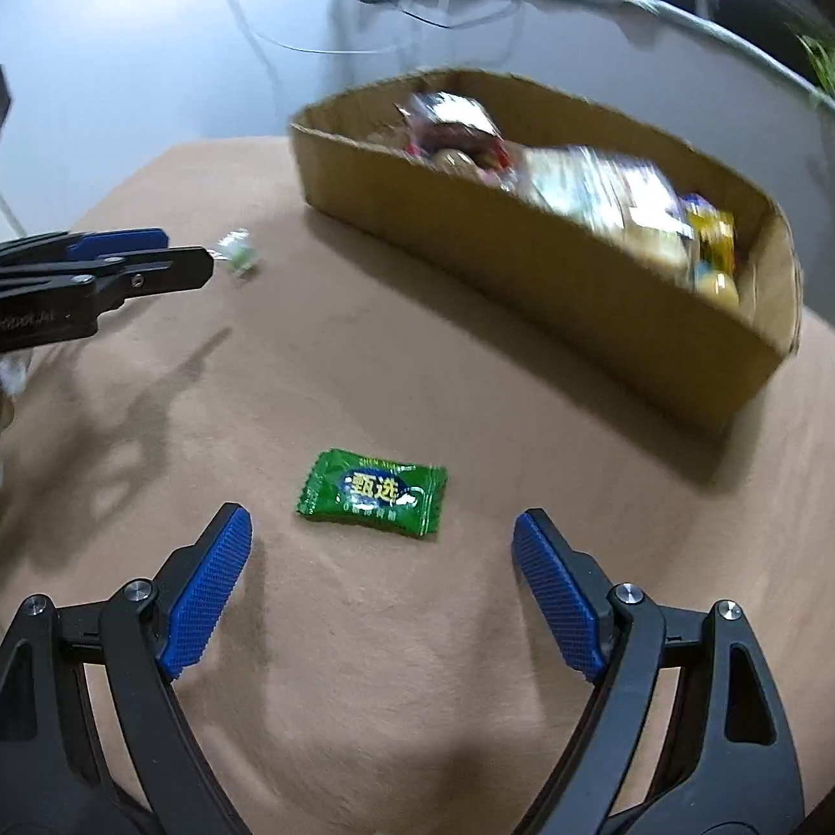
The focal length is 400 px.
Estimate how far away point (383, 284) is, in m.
0.185
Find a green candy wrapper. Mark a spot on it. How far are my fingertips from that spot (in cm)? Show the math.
Where the fingertips would meet: at (382, 515), depth ~ 12.9 cm
Green candy wrapper: at (372, 493), depth ~ 12.7 cm
Forward = object depth - fingertip depth = 12.7 - 12.9 = -0.2 cm
Right of the fingertips ~ -0.3 cm
Down from the fingertips ~ -0.8 cm
Distance = sqrt(forward**2 + right**2 + down**2) = sqrt((-0.2)**2 + (-0.3)**2 + (-0.8)**2) = 0.9 cm
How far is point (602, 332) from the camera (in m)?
0.132
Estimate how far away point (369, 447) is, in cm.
14.3
